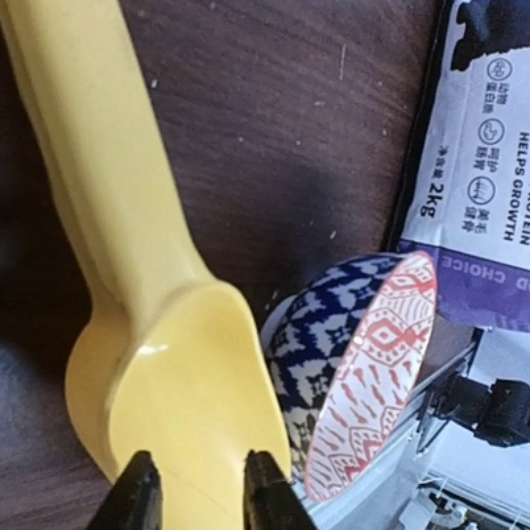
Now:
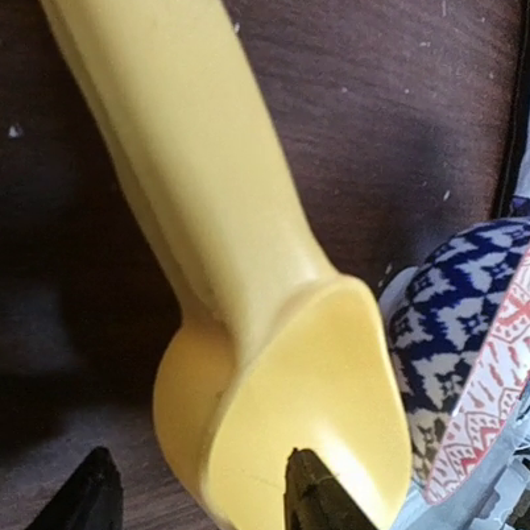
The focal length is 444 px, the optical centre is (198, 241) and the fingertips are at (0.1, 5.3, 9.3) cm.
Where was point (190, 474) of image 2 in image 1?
[94, 433]
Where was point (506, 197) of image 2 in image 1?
[394, 239]
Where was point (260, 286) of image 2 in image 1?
[151, 279]
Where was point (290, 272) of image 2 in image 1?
[175, 270]
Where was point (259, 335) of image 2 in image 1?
[149, 316]
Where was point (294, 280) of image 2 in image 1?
[178, 277]
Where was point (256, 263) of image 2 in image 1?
[149, 263]
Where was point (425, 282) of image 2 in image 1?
[301, 303]
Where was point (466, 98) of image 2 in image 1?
[356, 151]
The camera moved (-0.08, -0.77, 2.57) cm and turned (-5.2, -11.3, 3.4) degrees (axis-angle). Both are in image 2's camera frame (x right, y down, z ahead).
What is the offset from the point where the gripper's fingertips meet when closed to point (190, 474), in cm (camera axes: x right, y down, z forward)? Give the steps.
Match in image 1: (94, 433)
Lens distortion: large, but it has little effect on this depth
With the camera's turn undone = (94, 433) rotated by (5.2, 11.3, -3.4) degrees = (195, 386)
Disparity in y = 386 - 474 = -88 px
Pixels from centre = 386 - 241 = 145 px
Depth = (focal length * move down - pixels from centre * move ahead) / disparity = (444 * (-0.77) - 145 * 2.57) / (-88) = (-341.88 - 372.65) / (-88) = -714.53 / (-88) = 8.1 cm
Right of the camera ~ -0.2 cm
Down from the camera ~ 4.7 cm
Offset = (right, down, depth) - fingertips = (-0.2, 4.7, 8.1) - (0.1, 5.3, 9.3) = (-0.3, -0.6, -1.2) cm
Would closing now pinch that exact spot? maybe
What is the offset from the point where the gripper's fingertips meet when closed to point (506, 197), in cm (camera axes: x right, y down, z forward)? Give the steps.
Match in image 1: (394, 239)
Lens distortion: too large to triangulate
Estimated depth ~ 21.0 cm
Right of the camera ~ 17.5 cm
Down from the camera ~ -2.5 cm
Offset = (right, down, depth) - fingertips = (17.5, -2.5, 21.0) - (0.1, 5.3, 9.3) = (17.4, -7.8, 11.7) cm
Would closing now pinch that exact spot? no
